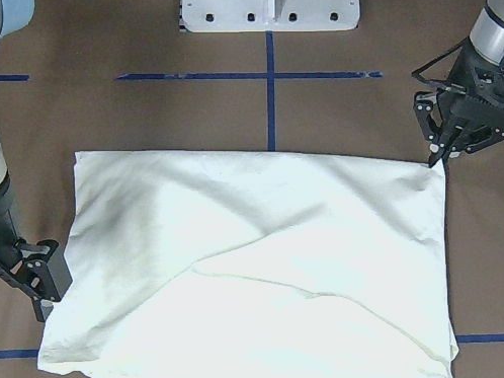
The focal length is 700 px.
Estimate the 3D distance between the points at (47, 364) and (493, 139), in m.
0.596
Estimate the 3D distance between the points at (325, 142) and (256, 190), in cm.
12.7
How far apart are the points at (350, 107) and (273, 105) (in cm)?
10.7
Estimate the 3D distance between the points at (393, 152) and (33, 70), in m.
0.515
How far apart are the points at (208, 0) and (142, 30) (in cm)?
10.8
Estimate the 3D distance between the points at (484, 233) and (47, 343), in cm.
55.3
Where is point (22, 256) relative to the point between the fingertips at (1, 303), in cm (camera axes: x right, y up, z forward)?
5.4, 4.8, -7.5
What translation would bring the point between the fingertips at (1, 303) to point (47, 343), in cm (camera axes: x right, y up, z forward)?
1.0, -5.2, 9.1
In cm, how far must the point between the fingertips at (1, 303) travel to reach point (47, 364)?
11.1
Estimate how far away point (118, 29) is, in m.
1.019
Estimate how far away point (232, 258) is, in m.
0.847
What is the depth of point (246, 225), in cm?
87.6
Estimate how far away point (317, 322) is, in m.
0.837
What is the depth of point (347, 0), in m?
1.049
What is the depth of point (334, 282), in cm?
85.6
